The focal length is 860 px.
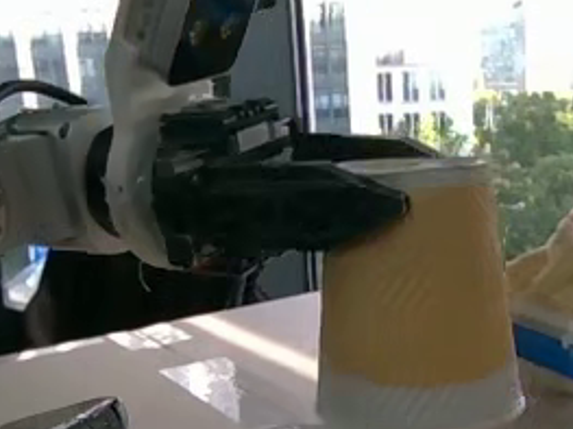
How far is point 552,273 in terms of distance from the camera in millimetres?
600

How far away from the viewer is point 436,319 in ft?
0.930

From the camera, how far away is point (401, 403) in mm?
288

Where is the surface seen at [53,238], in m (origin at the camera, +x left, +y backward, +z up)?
(0.099, -0.382, -0.011)

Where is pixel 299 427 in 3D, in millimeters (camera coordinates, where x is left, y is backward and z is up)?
(-5, -346, -86)

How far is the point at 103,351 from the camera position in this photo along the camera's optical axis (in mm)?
799

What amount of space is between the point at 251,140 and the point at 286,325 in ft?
1.667

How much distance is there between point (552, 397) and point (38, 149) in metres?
0.381

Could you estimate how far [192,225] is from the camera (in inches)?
12.46

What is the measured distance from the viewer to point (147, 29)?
333 millimetres

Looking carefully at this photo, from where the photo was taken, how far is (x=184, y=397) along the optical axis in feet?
2.140

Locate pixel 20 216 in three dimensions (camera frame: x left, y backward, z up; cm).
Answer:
(11.1, -37.9, -0.2)

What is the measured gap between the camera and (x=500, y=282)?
0.294 m

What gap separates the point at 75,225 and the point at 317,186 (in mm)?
128

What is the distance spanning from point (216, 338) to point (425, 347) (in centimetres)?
53.6

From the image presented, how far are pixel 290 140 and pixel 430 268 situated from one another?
9.3 cm

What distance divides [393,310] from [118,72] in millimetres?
140

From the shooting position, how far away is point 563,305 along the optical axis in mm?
587
